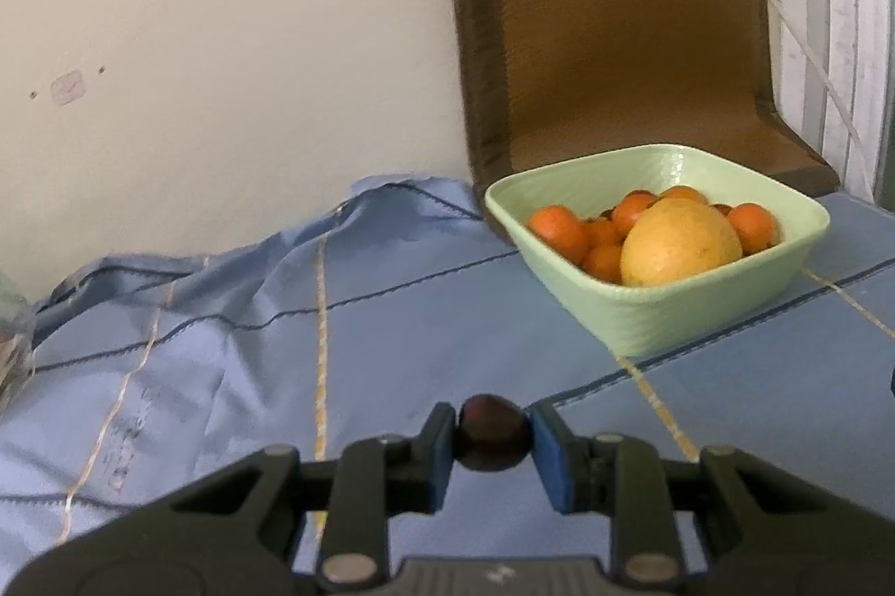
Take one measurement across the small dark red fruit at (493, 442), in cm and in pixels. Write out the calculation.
Real size ~ 2.3 cm
Endpoints: (493, 394), (493, 472)
Size in the image = 472 - 394 = 78 px
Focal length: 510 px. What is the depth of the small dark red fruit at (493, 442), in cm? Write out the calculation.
Depth = focal length * real size / size in the image = 510 * 2.3 / 78 = 15.0 cm
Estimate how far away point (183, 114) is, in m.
0.351
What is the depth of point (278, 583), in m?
0.052
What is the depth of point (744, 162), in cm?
46.1
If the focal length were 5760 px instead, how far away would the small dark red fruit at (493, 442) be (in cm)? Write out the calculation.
Depth = focal length * real size / size in the image = 5760 * 2.3 / 78 = 169.8 cm
